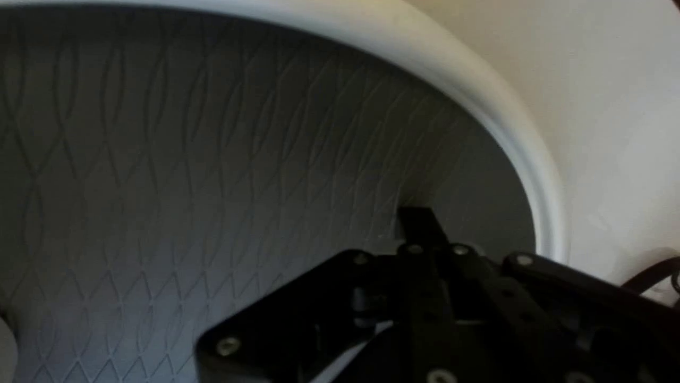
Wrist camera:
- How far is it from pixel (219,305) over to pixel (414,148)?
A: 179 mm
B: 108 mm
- B: 108 mm
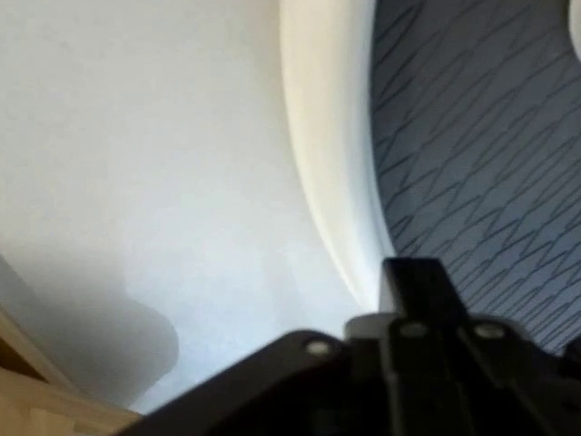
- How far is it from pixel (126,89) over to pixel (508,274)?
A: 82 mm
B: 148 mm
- B: 148 mm
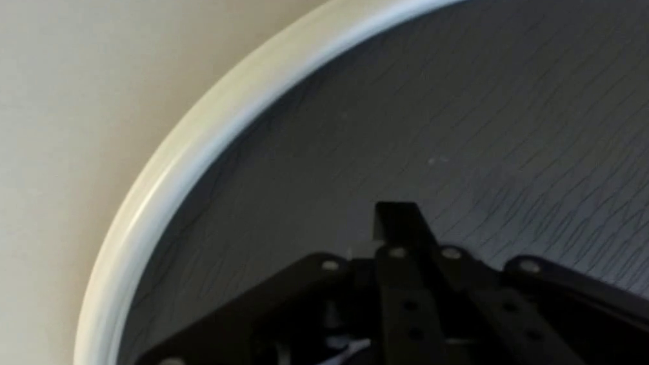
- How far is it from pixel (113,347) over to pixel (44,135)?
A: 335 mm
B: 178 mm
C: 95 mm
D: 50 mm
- C: 95 mm
